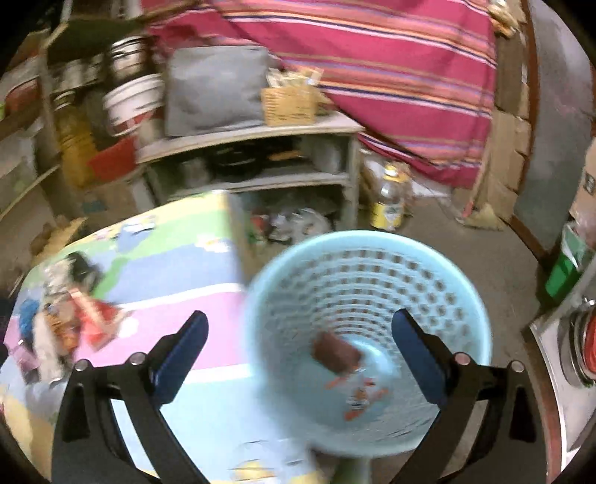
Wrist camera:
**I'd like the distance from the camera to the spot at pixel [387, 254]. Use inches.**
About 11.5 in.

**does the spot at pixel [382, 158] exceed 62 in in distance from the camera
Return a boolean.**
False

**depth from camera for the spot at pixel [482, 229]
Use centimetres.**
About 106.3 cm.

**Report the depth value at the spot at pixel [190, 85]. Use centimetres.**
About 59.5 cm.

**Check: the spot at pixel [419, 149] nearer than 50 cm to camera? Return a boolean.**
False

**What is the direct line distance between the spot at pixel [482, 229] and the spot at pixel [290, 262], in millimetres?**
About 1382 mm.

